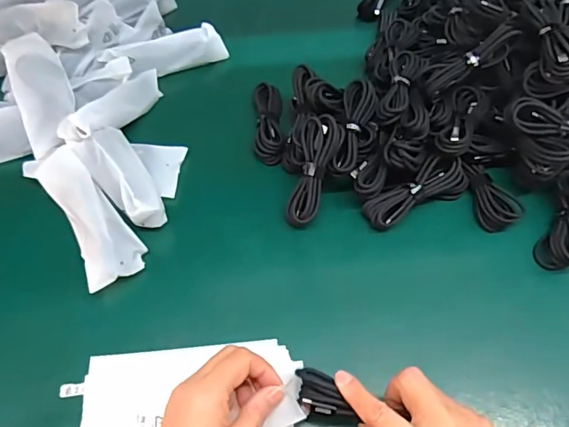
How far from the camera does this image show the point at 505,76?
515mm

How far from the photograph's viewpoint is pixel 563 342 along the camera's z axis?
1.357 feet

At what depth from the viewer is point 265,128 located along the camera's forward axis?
0.510 meters

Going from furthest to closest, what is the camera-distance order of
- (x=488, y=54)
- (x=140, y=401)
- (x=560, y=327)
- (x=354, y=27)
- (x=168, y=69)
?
(x=354, y=27)
(x=168, y=69)
(x=488, y=54)
(x=560, y=327)
(x=140, y=401)

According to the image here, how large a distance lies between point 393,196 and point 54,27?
0.432 m

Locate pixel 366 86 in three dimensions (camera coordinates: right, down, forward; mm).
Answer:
(87, -134, 480)

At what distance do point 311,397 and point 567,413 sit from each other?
22.1 centimetres

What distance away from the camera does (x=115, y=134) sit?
1.536 feet

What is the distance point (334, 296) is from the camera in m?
0.424

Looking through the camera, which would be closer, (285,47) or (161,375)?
(161,375)

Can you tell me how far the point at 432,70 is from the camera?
49.1 cm

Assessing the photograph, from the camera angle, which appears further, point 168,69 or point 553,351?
point 168,69

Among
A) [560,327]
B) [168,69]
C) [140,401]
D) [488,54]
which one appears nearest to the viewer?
[140,401]

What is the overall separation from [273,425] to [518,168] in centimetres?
36.6

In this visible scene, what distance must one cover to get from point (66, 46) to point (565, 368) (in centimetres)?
61.6

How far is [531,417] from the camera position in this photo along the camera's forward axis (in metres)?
0.376

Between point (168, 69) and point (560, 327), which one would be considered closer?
point (560, 327)

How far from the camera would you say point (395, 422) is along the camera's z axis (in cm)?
30.0

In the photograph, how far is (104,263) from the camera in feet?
1.346

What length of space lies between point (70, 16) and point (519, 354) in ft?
1.916

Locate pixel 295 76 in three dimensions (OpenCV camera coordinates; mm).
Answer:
(12, -150, 500)

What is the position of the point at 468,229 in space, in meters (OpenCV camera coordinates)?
(0.191, 0.017, 0.471)

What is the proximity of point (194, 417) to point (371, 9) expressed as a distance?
1.883 ft
